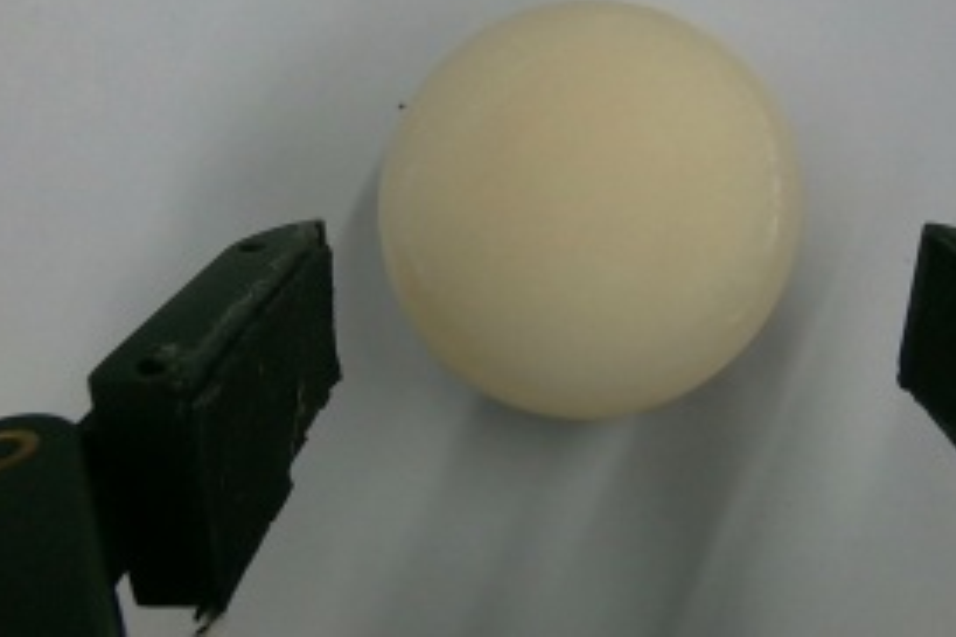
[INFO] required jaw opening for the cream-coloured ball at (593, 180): 6.6 centimeters
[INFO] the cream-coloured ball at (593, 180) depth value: 11.2 centimeters
